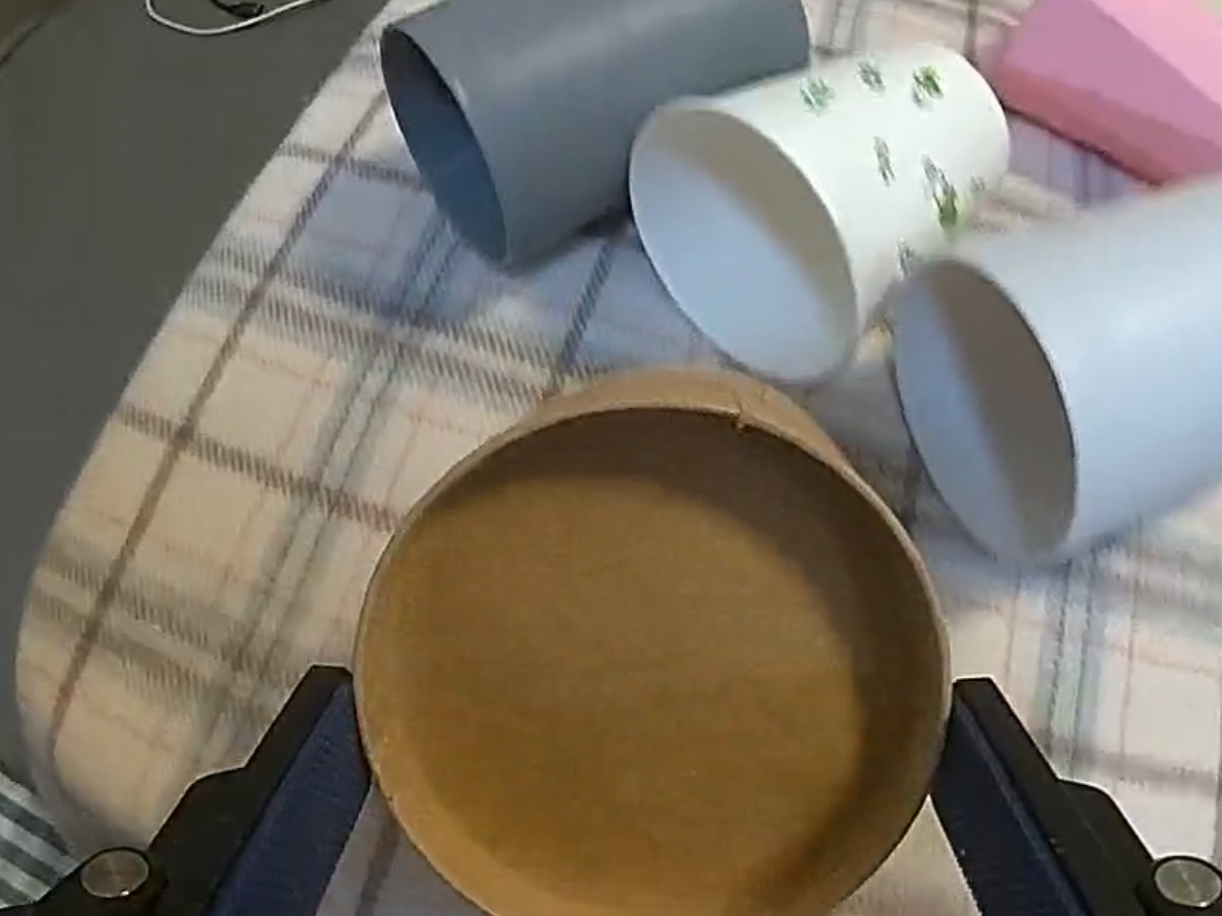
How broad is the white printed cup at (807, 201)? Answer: approx. 5.5 centimeters
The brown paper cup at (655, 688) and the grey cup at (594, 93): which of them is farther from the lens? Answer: the grey cup
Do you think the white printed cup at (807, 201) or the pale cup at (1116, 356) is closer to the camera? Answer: the pale cup
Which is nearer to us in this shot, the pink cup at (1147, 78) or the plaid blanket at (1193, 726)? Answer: the plaid blanket
